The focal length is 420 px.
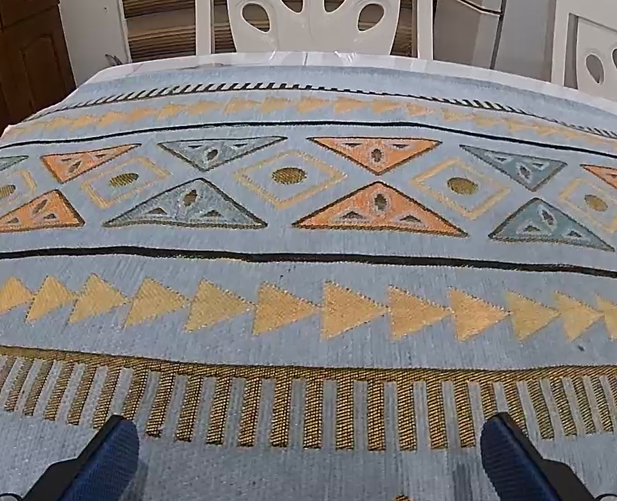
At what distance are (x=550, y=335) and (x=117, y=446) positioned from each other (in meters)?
0.168

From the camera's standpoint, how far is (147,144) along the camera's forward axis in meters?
0.268

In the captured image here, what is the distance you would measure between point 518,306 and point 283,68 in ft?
1.141

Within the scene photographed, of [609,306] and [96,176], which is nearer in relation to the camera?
[609,306]

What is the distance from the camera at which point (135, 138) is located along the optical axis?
278 millimetres

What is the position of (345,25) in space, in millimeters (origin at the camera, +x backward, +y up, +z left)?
(-590, 354, -57)

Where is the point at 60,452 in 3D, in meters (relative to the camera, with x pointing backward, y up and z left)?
(-0.115, -0.067, 0.087)

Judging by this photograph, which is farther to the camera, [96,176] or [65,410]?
[96,176]

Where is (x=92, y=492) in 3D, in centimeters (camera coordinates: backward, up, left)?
(-7.7, -5.5, 5.1)

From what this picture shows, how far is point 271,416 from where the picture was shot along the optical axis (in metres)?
0.131

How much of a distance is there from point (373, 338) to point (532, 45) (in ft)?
3.786

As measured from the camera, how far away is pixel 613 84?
0.547 meters

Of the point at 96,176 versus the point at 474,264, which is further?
the point at 96,176

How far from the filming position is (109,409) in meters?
0.129

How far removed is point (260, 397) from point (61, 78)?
1781 millimetres

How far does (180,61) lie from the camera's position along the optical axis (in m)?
0.480

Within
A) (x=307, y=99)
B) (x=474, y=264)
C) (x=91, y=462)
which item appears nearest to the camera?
(x=91, y=462)

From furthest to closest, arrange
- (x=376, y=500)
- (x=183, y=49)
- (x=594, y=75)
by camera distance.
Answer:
(x=183, y=49), (x=594, y=75), (x=376, y=500)

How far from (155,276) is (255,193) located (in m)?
0.073

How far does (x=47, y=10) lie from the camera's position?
1.199m

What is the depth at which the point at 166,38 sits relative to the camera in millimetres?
1588

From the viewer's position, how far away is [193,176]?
0.237 metres

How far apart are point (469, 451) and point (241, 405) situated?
0.079 meters
